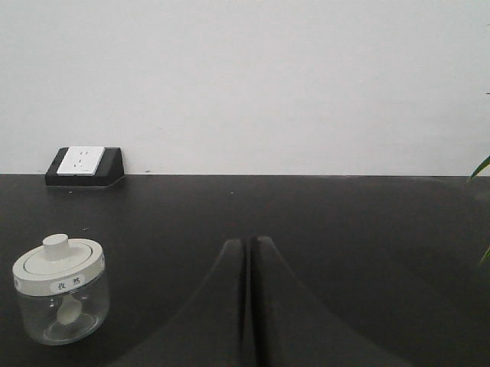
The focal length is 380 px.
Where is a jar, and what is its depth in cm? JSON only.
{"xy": [60, 299], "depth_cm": 35.4}
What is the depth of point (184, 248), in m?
0.566
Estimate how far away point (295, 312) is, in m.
0.077
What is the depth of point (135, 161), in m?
0.924
